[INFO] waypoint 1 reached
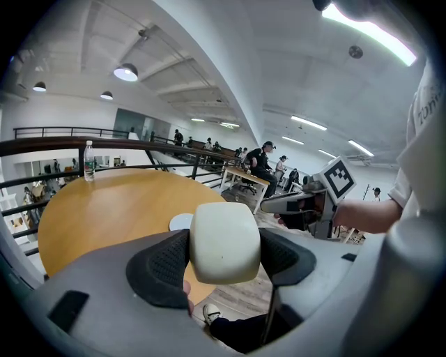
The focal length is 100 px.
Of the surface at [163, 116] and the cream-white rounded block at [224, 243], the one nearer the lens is the cream-white rounded block at [224, 243].
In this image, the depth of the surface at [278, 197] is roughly 22 centimeters.
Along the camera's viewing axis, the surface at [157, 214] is 39 centimeters out.
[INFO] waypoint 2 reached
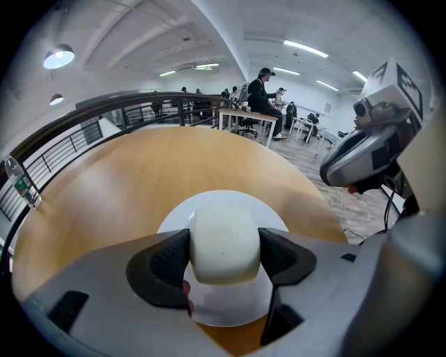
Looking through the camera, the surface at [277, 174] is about 22 centimeters away.
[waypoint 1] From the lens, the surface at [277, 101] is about 335 centimeters away.
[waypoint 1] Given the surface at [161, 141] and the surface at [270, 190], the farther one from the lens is the surface at [161, 141].
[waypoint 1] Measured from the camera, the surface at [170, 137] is 702 centimeters away.
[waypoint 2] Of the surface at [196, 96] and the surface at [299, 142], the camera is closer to the surface at [196, 96].
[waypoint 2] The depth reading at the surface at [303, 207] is 15 centimeters.
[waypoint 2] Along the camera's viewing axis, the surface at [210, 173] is 20 centimeters out.
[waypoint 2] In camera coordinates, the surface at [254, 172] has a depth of 21 centimeters.
